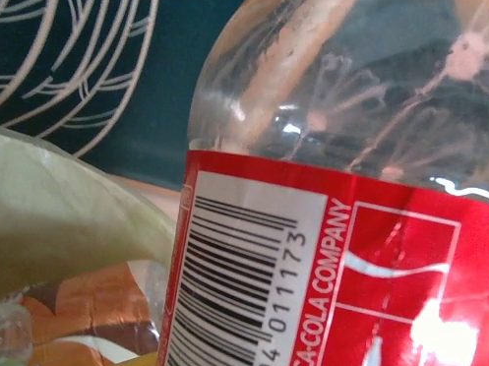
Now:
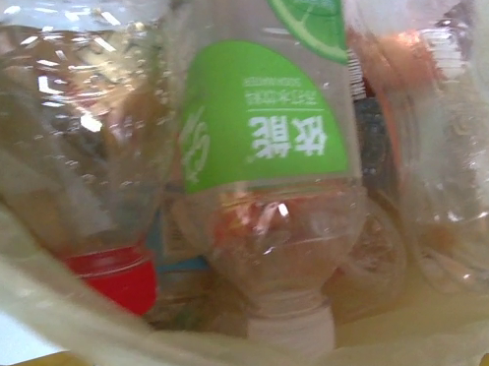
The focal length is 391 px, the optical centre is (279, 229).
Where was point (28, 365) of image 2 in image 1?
on the gripper
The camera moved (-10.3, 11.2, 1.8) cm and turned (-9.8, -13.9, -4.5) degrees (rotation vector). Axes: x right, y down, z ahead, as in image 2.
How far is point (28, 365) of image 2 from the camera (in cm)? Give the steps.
In image 1: it moves with the camera, so can't triangulate
Depth ≈ 8.2 cm
